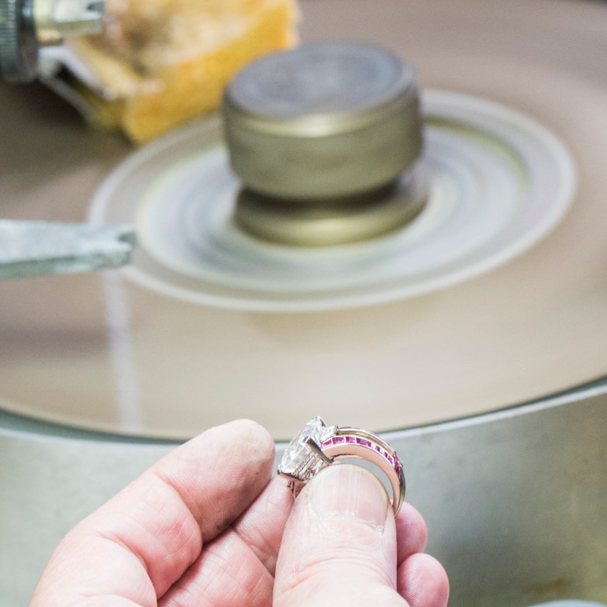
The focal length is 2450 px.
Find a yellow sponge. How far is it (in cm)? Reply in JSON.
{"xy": [171, 26], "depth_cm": 93.2}
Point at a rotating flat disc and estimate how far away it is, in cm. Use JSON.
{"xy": [409, 295], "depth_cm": 81.4}
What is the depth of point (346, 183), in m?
0.849
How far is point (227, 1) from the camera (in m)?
0.937
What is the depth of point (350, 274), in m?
0.841
